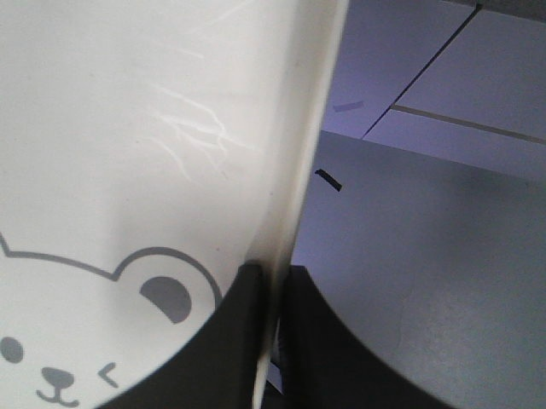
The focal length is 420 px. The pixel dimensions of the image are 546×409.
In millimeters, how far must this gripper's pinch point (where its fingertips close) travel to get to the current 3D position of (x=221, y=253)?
19

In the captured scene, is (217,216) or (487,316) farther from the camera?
(487,316)

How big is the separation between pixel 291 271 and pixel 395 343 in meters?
1.083

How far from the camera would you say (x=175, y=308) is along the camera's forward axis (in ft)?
0.433

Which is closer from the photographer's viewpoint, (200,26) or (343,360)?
(343,360)

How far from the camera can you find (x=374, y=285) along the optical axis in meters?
1.091

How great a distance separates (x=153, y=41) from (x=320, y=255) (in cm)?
103.7

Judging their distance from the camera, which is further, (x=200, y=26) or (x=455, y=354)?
(x=455, y=354)

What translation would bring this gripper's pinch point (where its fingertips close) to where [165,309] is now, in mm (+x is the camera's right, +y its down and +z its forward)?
(-33, 8, 12)

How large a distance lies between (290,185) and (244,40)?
0.042 m

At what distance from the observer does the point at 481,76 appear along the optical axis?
47.1 cm

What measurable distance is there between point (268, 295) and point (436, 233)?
1.066 metres

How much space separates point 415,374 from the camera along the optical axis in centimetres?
106.5

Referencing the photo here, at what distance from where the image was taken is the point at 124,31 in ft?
0.376

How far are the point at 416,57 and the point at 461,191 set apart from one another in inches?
27.68

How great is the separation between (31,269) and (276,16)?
0.355 ft

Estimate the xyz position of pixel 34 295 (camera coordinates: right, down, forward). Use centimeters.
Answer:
(-7.6, 3.5, 13.8)

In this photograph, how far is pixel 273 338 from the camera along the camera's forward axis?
0.373 feet

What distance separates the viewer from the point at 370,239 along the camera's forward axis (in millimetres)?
1098

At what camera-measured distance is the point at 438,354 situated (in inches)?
41.78

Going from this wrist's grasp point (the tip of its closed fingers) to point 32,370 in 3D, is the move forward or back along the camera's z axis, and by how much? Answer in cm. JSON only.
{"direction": "forward", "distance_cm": 2.6}

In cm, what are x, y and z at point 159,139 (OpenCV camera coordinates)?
(-3.1, -1.4, 12.1)

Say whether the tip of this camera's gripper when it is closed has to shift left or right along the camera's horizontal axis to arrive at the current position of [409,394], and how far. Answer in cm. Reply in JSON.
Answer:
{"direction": "right", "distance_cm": 2.0}

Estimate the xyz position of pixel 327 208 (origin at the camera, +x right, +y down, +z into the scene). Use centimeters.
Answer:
(15.1, 5.3, 111.8)

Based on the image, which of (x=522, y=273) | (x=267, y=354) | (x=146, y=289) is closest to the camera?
(x=267, y=354)

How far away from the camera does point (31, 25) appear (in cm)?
11.6

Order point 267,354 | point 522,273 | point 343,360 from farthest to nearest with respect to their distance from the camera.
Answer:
point 522,273 > point 267,354 > point 343,360
